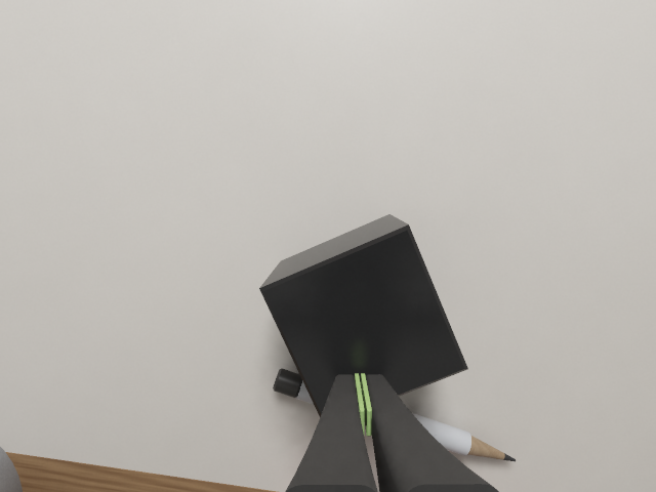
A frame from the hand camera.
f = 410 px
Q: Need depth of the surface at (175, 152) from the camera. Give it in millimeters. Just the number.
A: 179
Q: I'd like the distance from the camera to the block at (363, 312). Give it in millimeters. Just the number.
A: 133
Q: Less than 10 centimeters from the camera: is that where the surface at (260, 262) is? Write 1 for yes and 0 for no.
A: 0
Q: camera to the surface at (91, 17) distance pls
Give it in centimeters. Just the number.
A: 17.2
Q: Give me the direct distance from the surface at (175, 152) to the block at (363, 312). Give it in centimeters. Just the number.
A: 10.9
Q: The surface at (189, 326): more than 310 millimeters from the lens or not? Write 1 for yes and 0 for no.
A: 0
